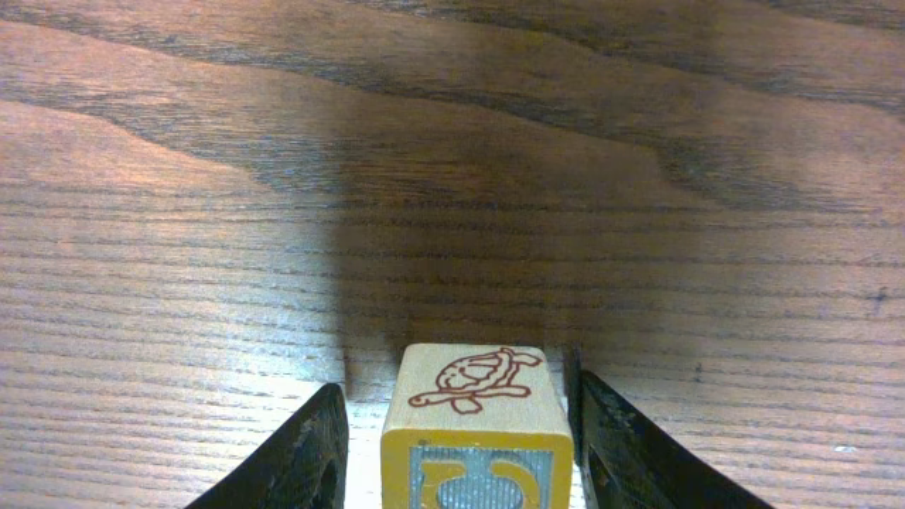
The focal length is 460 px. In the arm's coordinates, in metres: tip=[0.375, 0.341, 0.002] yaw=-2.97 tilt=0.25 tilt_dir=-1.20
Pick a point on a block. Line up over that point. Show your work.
Block: pixel (475, 440)
Spot straight below the gripper: (447, 420)
Offset right in the picture ≈ 0.006 m
Offset up in the picture ≈ 0.010 m (measured in the arm's xy plane; from this camera angle, the point appears below the landing spot)
Picture right, in the arm's axes = (cos(yaw), sin(yaw)) = (cos(-2.97), sin(-2.97)) = (-0.985, -0.171)
Picture up, in the arm's axes = (-sin(yaw), cos(yaw)) = (0.171, -0.985)
Move = offset right × picture right + offset up × picture up = 0.006 × (-0.985, -0.171) + 0.010 × (0.171, -0.985) = (-0.004, -0.011) m
Target = tip + move = (0.375, 0.341) + (-0.004, -0.011) = (0.371, 0.330) m
Length of the move = √((-0.004)² + (-0.011)²) = 0.012 m
Already lined up (within 0.02 m)? 0.012 < 0.02, so yes
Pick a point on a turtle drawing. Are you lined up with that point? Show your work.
Turtle drawing: pixel (475, 376)
Spot straight below the gripper: (447, 420)
Offset right in the picture ≈ 0.005 m
Offset up in the picture ≈ 0.013 m
Picture right, in the arm's axes = (cos(yaw), sin(yaw)) = (cos(-2.97), sin(-2.97)) = (-0.985, -0.171)
Picture up, in the arm's axes = (-sin(yaw), cos(yaw)) = (0.171, -0.985)
Move = offset right × picture right + offset up × picture up = 0.005 × (-0.985, -0.171) + 0.013 × (0.171, -0.985) = (-0.003, -0.014) m
Target = tip + move = (0.375, 0.341) + (-0.003, -0.014) = (0.372, 0.327) m
Length of the move = √((-0.003)² + (-0.014)²) = 0.014 m
Lined up (within 0.02 m)? 0.014 < 0.02, so yes
